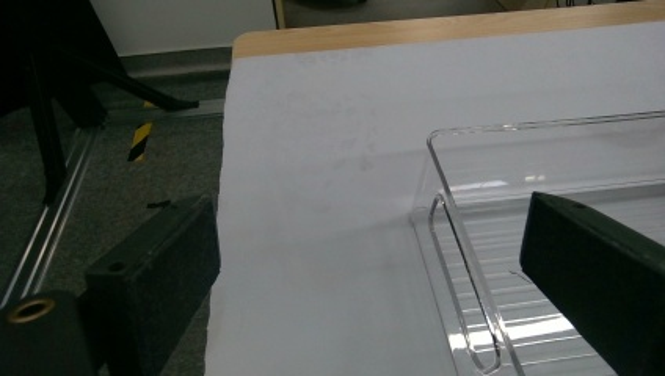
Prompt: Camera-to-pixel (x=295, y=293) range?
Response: 21.8 centimeters

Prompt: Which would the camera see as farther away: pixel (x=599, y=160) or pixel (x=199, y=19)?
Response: pixel (x=199, y=19)

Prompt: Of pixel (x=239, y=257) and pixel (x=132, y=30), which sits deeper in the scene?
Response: pixel (x=132, y=30)

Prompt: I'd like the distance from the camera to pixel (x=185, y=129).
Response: 120.6 centimeters

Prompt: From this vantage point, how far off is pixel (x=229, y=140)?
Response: 30.6 centimeters

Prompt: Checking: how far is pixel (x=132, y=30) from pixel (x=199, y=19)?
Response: 24.6 centimeters

